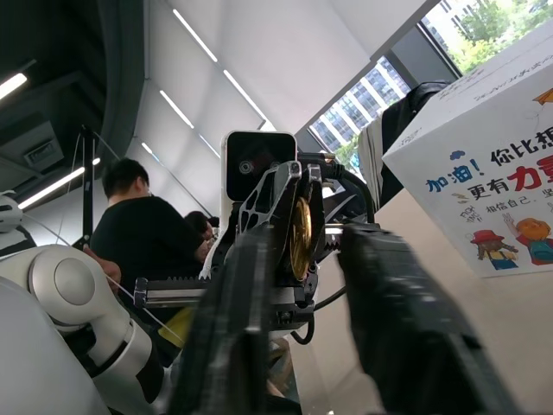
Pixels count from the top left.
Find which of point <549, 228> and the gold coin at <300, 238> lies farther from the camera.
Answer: point <549, 228>
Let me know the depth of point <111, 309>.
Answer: 30.2 centimeters
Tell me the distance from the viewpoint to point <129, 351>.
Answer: 29.6 centimeters
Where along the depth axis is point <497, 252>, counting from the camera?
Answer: 27.1 centimeters
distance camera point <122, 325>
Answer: 30.4 centimeters
